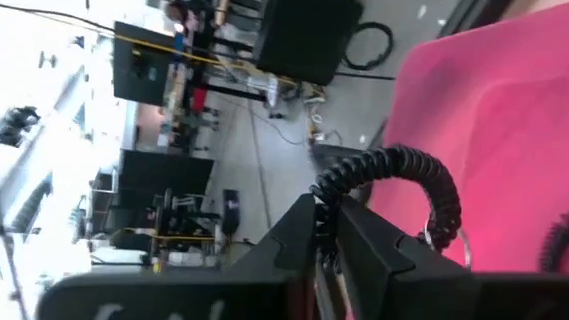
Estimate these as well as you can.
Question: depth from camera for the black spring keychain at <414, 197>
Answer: 0.8 ft

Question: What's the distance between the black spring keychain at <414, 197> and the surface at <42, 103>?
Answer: 15.2 ft

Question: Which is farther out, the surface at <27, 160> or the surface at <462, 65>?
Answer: the surface at <27, 160>

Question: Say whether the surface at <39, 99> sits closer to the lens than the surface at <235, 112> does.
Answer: yes

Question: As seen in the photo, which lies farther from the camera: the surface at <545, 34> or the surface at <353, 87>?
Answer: the surface at <353, 87>

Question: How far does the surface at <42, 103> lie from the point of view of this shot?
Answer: 12.5 ft

